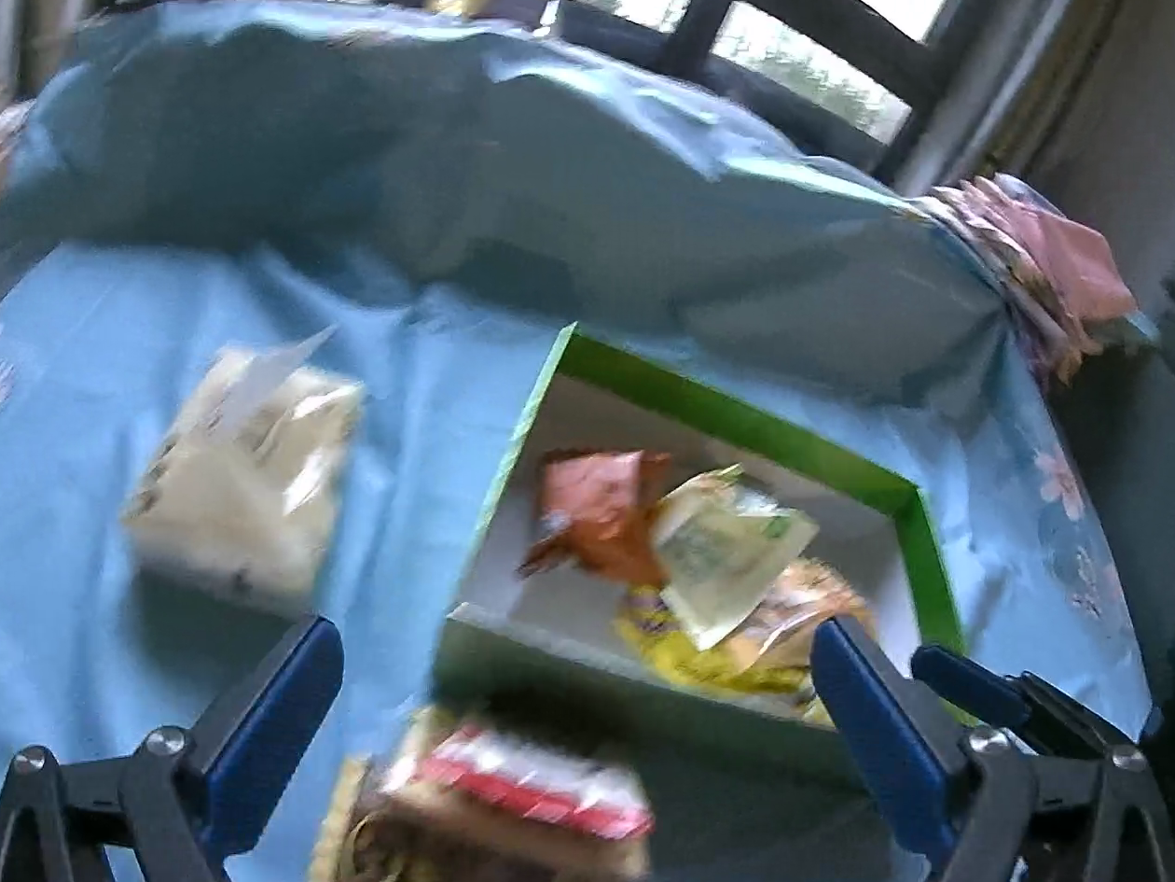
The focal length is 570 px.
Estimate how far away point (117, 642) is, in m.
0.175
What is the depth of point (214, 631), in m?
0.203
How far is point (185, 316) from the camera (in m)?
0.307
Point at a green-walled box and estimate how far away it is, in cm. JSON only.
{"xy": [722, 399], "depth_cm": 34.1}
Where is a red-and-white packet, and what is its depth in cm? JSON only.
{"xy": [526, 782], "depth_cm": 15.8}
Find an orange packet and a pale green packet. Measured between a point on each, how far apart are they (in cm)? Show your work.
Orange packet: at (601, 502), depth ≈ 27.7 cm
Pale green packet: at (731, 558), depth ≈ 27.9 cm
Difference across the image ≈ 7.2 cm
Depth difference = 27.9 − 27.7 = 0.2 cm
Distance = √(difference across the image² + depth difference²) = √(7.2² + 0.2²) = 7.2 cm
